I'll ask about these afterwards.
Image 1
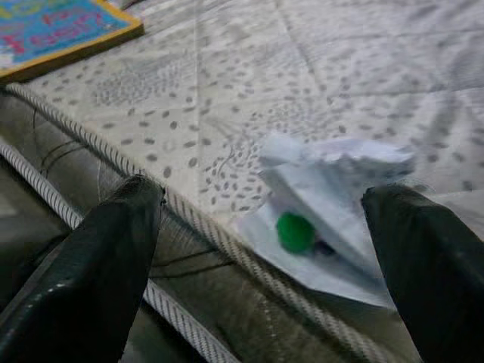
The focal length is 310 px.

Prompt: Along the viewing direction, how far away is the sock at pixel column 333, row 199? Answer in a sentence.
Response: I'd estimate 14.9 centimetres.

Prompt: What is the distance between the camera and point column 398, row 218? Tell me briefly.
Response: Somewhere near 8.1 centimetres.

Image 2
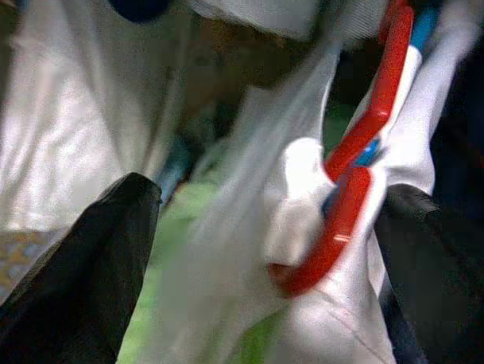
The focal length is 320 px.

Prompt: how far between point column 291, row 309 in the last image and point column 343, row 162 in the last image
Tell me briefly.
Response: Around 4.4 centimetres, point to point.

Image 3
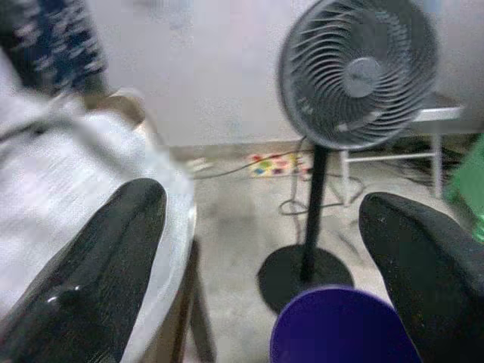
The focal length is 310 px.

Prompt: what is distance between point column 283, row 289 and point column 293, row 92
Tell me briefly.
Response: Looks like 63.5 centimetres.

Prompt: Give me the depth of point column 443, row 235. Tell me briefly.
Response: Approximately 6.8 centimetres.

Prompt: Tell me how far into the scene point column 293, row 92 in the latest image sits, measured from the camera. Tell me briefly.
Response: 50.3 centimetres or so.

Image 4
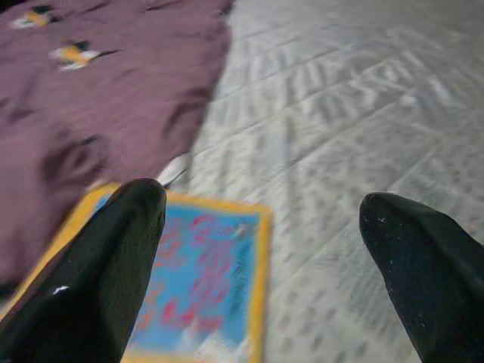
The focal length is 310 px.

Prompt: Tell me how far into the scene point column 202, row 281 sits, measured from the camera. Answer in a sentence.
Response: It's about 25.6 centimetres away.

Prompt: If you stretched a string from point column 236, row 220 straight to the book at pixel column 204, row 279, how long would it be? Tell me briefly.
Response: Somewhere around 7.0 centimetres.

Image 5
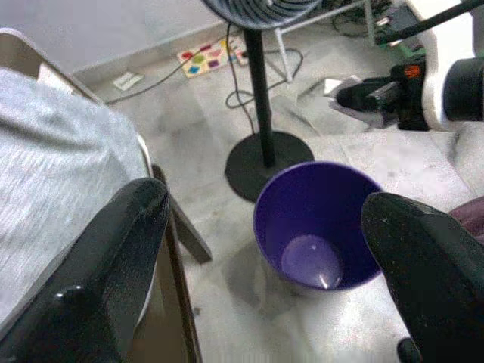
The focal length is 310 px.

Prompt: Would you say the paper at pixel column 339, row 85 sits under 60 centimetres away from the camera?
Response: yes

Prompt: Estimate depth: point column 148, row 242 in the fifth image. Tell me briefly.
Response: 8.4 centimetres from the camera.

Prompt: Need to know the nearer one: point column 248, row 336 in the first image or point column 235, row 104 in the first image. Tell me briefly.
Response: Point column 248, row 336 in the first image, it seems.

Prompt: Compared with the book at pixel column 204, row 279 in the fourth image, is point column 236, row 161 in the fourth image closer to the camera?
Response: no

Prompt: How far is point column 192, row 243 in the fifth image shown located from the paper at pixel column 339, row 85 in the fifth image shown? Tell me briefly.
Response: Somewhere around 57.5 centimetres.

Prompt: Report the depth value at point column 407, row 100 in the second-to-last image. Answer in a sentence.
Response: I'd say 48.5 centimetres.

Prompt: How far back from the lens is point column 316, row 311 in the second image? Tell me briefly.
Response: 8.9 centimetres.

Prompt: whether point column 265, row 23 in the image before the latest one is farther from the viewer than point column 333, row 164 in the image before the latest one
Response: yes

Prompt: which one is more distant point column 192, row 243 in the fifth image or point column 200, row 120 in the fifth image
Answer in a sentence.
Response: It would be point column 200, row 120 in the fifth image.

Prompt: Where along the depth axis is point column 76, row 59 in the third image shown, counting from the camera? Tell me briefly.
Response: Estimated at 100.7 centimetres.

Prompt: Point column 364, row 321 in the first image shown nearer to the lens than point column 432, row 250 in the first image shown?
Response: no

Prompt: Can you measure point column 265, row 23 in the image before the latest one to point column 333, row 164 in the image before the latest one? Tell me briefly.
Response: 56.2 centimetres or so.

